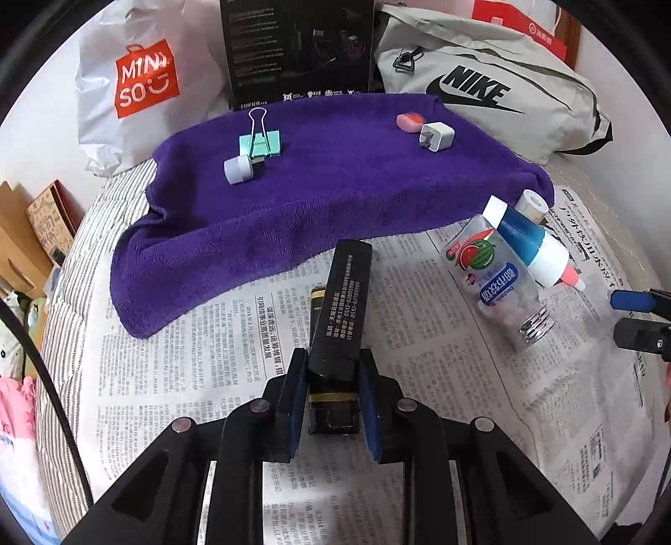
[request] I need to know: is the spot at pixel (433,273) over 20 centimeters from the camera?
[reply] no
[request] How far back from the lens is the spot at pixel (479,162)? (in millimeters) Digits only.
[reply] 223
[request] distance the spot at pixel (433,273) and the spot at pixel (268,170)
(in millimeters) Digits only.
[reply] 163
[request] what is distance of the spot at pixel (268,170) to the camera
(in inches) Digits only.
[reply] 8
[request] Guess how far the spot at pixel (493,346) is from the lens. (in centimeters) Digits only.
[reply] 13
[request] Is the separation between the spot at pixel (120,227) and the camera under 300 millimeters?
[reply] yes
